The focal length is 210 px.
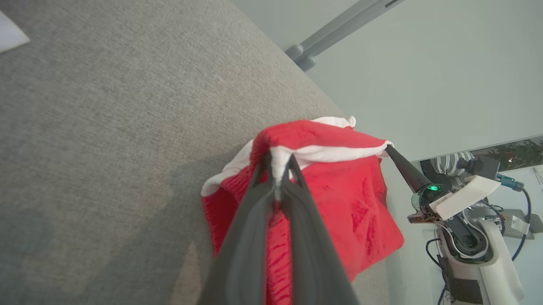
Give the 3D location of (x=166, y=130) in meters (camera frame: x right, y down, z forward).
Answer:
(-0.064, -0.010, 0.126)

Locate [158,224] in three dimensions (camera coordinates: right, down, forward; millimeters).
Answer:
(-61, 42, 111)

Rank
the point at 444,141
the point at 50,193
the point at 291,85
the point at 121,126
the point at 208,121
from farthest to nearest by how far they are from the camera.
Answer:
the point at 444,141, the point at 291,85, the point at 208,121, the point at 121,126, the point at 50,193

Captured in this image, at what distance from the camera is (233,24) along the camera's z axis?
0.201 m

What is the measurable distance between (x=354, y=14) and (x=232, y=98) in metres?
0.473

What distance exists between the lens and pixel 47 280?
0.254 ft

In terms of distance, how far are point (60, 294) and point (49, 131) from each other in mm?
71

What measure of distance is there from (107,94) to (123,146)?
0.030 meters

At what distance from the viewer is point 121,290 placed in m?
0.094

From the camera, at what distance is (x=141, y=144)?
0.377ft

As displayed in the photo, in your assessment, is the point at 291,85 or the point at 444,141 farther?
the point at 444,141

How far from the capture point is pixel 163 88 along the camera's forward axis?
13.2 centimetres

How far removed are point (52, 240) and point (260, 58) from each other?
204mm

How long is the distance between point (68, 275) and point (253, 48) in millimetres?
215

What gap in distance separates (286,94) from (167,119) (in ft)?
0.440

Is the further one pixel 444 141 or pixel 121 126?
pixel 444 141

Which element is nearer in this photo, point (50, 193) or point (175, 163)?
point (50, 193)

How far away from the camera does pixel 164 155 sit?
0.122 meters

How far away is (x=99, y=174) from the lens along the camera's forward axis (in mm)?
98

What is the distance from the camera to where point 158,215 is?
11.2 centimetres

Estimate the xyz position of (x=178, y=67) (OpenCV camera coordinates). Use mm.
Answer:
(-65, -56, 144)

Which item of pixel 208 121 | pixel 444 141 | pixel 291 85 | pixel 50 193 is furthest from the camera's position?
pixel 444 141

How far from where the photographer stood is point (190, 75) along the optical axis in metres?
0.148
